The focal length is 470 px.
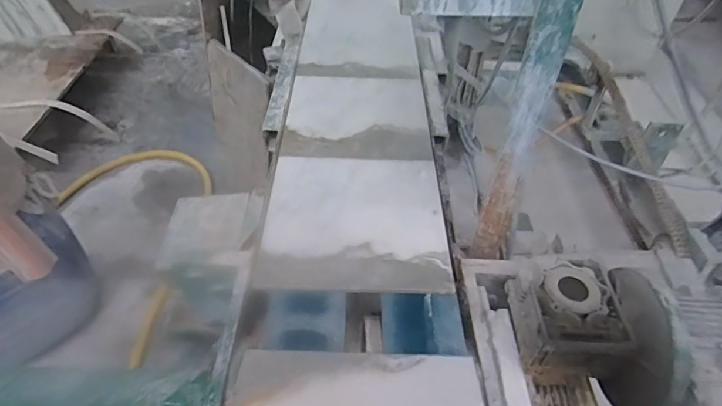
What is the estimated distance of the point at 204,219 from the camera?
4.155ft

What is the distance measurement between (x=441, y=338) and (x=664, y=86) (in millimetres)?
2136

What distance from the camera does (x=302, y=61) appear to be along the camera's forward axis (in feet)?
3.777

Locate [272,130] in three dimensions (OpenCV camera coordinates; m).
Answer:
(-0.187, -0.154, 0.992)

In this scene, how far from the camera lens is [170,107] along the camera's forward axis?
2265mm

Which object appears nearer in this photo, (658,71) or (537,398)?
(537,398)

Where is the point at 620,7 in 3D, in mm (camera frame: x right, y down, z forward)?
(1204, -907, 2170)

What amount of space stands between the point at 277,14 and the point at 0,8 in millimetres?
1566

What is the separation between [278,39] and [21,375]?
1008 mm

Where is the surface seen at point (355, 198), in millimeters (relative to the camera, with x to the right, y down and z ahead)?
(-10, -8, 830)

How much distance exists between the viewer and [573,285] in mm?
632

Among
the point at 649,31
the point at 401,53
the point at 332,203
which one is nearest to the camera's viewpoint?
the point at 332,203

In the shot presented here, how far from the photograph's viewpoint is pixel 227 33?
1.765 meters

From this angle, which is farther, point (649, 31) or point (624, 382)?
point (649, 31)

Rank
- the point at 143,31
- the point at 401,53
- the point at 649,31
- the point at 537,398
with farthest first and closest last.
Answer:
the point at 143,31
the point at 649,31
the point at 401,53
the point at 537,398

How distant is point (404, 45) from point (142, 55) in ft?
5.858

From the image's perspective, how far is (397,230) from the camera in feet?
2.569

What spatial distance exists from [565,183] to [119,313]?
5.822ft

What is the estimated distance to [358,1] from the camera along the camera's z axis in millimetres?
1374

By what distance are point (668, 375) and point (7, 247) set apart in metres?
1.346

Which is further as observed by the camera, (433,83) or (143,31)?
(143,31)

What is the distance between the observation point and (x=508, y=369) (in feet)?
2.132

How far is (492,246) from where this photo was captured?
2.720 ft
